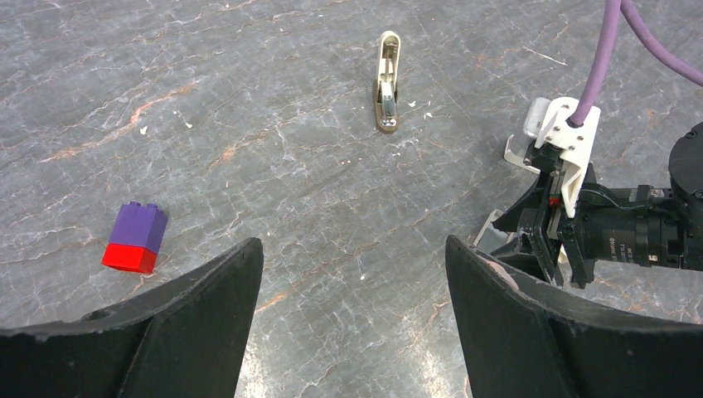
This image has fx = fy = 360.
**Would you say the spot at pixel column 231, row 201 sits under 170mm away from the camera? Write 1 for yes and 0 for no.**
0

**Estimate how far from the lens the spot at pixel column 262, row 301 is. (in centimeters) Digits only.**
34.7

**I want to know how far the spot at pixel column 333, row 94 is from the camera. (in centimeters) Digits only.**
44.2

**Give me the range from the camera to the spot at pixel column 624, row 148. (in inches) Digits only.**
18.7

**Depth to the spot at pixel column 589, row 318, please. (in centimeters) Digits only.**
6.6

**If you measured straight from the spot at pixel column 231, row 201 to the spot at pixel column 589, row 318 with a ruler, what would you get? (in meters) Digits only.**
0.358

